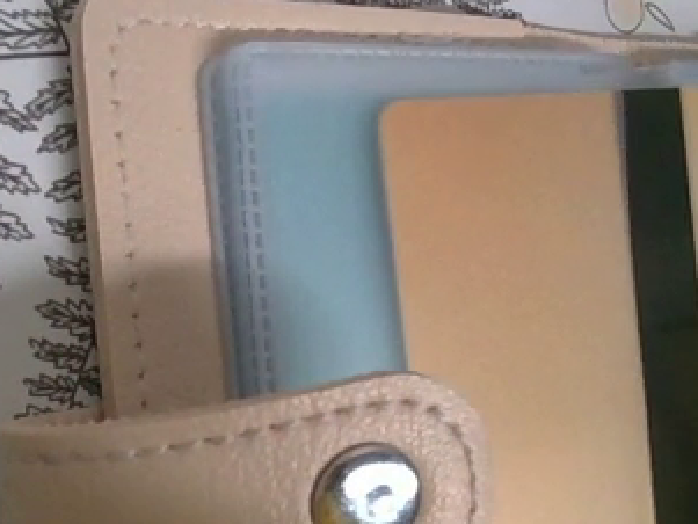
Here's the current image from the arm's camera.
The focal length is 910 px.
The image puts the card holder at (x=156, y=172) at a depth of nine centimetres.
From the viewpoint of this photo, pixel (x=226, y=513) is seven centimetres away.
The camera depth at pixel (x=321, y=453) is seven centimetres.
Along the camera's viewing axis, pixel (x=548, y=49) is twelve centimetres out.
